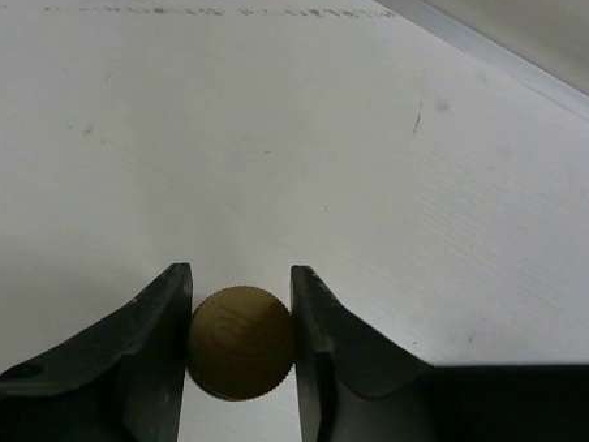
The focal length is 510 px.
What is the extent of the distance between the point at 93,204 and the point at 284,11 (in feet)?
0.564

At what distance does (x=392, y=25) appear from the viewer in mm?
340

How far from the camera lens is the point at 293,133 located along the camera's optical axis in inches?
12.08

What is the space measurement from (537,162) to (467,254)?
0.083 meters

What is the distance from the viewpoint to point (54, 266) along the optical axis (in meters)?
0.261

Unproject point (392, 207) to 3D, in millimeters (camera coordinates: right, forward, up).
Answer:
(58, 308, 8)

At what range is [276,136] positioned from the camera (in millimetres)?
304

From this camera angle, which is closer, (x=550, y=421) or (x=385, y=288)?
(x=550, y=421)

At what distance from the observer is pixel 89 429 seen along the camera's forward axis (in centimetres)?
5.9

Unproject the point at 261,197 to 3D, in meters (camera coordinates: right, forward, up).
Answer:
(-0.019, 0.293, 0.014)

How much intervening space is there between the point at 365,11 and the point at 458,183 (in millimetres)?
128

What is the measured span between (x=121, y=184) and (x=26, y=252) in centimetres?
6.2

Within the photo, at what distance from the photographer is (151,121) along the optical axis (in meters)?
0.291

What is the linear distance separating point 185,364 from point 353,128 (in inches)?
8.70

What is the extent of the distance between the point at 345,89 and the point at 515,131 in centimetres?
11.5

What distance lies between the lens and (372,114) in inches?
12.63

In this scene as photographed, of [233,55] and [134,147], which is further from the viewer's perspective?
[233,55]

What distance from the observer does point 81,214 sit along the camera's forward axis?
27.0 cm

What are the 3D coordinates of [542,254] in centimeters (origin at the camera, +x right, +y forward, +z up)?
(15.1, 32.1, -2.1)

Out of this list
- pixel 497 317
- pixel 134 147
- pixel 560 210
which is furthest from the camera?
pixel 560 210

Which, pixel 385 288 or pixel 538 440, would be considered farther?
pixel 385 288

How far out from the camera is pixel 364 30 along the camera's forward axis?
335 mm

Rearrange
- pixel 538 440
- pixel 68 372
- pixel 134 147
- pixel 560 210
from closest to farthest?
pixel 538 440, pixel 68 372, pixel 134 147, pixel 560 210
